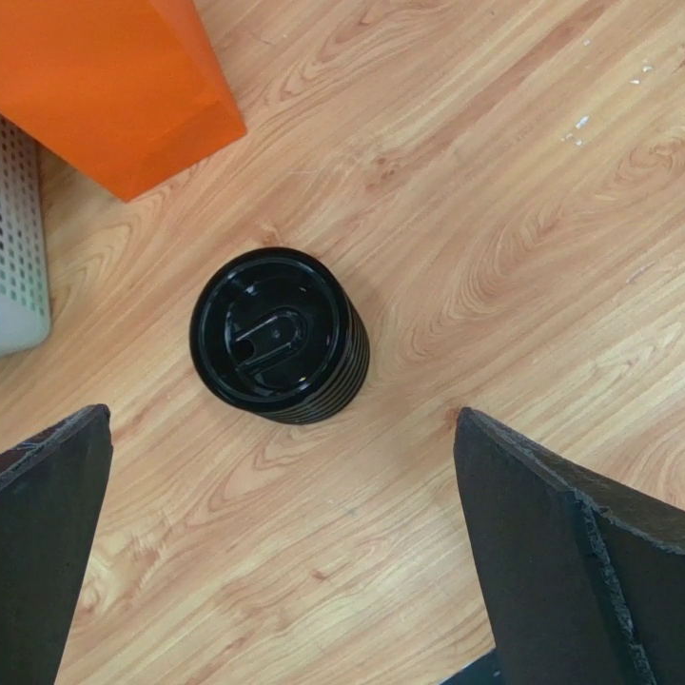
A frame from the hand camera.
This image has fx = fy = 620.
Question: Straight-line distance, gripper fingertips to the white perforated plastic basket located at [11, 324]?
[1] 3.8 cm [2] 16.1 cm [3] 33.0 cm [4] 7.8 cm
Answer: 3

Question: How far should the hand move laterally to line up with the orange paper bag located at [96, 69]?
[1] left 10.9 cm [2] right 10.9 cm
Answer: 1

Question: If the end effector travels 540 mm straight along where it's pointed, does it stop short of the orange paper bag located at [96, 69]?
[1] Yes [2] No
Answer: 2

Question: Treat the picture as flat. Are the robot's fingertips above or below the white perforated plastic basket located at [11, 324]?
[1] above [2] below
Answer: 2

